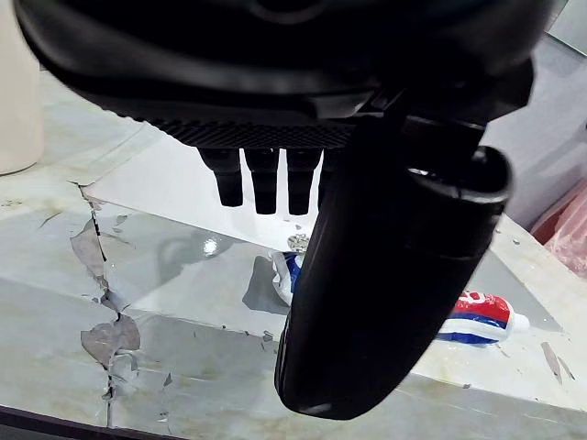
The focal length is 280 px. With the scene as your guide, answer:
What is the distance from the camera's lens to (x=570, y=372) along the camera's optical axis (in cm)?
21.8

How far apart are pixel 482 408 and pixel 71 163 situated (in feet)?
1.13

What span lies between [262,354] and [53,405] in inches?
5.19

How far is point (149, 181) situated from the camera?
23.5 centimetres

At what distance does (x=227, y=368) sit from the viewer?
15.6 centimetres

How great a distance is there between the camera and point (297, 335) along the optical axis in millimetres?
71

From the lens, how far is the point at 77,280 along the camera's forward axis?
14.0 cm

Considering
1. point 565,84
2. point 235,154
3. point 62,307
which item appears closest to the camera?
point 235,154

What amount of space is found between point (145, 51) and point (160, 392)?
0.588 ft

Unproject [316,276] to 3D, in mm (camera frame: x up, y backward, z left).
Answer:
(-10, -63, -2)

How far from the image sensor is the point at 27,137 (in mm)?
184

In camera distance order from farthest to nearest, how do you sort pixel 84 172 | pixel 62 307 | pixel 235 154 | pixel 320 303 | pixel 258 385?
pixel 84 172 → pixel 258 385 → pixel 62 307 → pixel 235 154 → pixel 320 303

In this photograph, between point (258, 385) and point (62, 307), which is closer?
point (62, 307)

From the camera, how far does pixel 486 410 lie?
18.2cm

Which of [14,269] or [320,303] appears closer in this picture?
[320,303]

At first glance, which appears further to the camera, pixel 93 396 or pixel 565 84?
pixel 565 84

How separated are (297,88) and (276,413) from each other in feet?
0.62

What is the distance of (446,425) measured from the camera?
187 mm

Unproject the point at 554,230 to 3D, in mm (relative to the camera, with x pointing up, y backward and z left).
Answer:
(1, -645, -578)

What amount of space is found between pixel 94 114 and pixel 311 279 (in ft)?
1.15

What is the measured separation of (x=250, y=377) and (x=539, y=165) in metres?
0.77

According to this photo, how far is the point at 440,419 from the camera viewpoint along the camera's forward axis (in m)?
0.18

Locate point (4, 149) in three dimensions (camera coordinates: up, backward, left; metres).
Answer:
(0.051, -0.172, 0.191)
